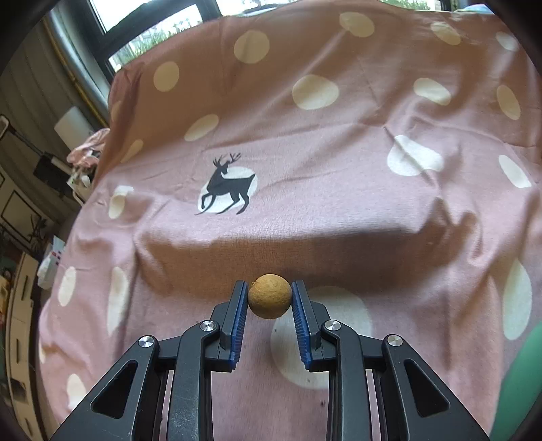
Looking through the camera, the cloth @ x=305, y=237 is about 13 centimeters away.
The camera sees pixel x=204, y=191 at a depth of 22 centimeters.
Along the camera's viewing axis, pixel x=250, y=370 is 12 centimeters out.
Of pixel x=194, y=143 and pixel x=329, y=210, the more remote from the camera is pixel x=194, y=143.
